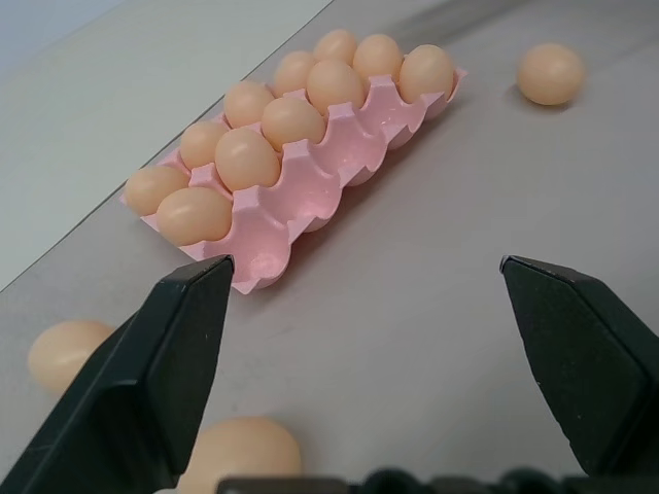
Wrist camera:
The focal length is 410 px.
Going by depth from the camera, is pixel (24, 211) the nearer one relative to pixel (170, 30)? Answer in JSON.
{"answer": true}
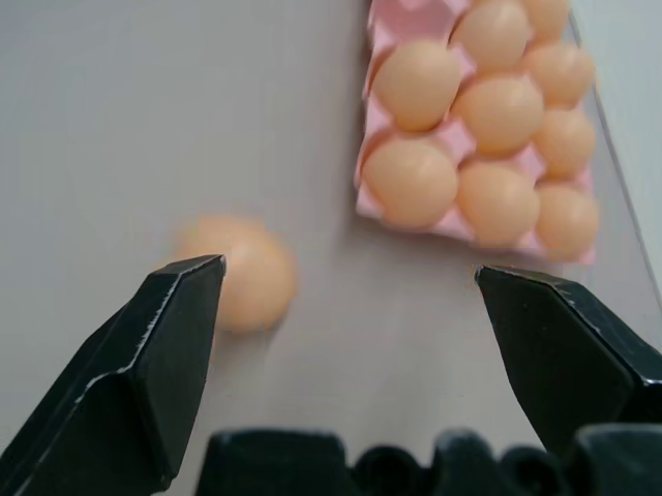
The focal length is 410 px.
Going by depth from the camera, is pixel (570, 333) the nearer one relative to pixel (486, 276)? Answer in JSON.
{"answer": true}
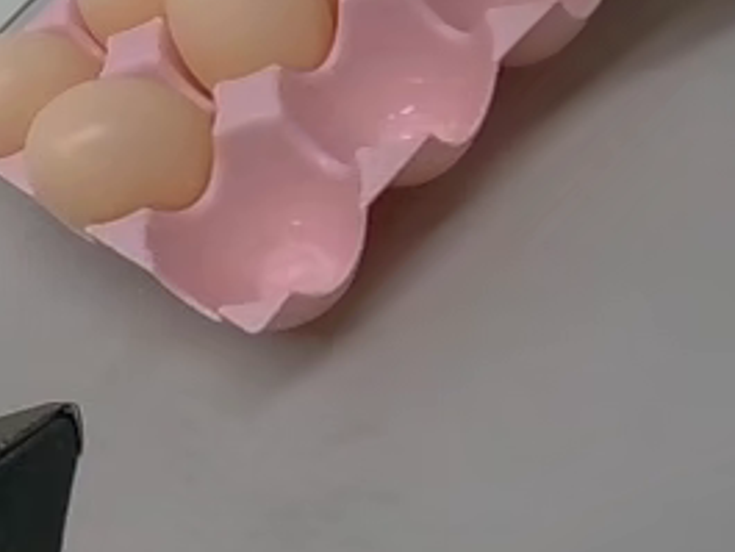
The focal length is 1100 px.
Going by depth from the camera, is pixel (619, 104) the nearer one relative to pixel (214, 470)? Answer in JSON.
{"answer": false}
